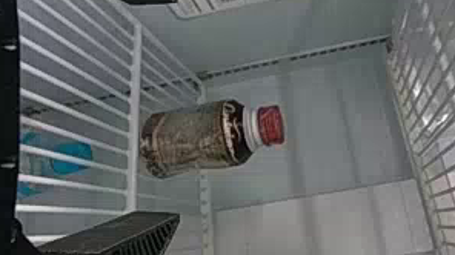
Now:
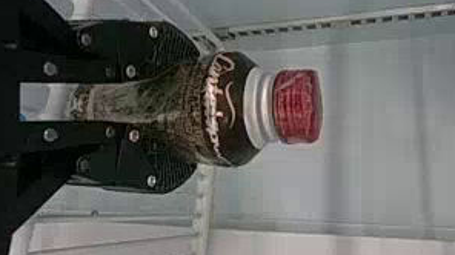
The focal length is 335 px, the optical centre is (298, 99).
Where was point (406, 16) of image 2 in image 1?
[325, 51]
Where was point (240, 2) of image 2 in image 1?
[217, 54]
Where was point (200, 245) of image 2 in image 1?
[209, 222]
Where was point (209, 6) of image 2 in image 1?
[195, 59]
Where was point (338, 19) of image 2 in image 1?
[282, 57]
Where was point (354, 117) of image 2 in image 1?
[301, 121]
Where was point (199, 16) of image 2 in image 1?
[187, 65]
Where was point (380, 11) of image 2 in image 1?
[308, 50]
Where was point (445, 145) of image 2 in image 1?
[360, 129]
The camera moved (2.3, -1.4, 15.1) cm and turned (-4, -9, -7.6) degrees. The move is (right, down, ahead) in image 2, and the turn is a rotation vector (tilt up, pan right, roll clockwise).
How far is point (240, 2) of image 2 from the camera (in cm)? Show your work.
In image 1: (217, 54)
Lens distortion: small
Without the rotation = (217, 54) rotated by (4, 9, 7.6) degrees = (278, 25)
Disparity in x = 278 − 240 = 38 px
Pixels from centre = 278 − 298 = -20 px
Depth = (focal length × move right − pixels from centre × move ahead) / disparity = (335 × 2.3 − (-20) × 15.1) / 38 = (770.5 − (-302)) / 38 = 1072.5 / 38 = 28.2 cm
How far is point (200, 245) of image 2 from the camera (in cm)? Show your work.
In image 1: (209, 222)
Lens distortion: small
Without the rotation = (209, 222) rotated by (4, 9, 7.6) degrees = (252, 184)
Disparity in y = 184 − 245 = -61 px
Pixels from centre = 184 − 99 = 85 px
Depth = (focal length × move down − pixels from centre × move ahead) / disparity = (335 × (-1.4) − 85 × 15.1) / (-61) = (-469 − 1283.5) / (-61) = -1752.5 / (-61) = 28.7 cm
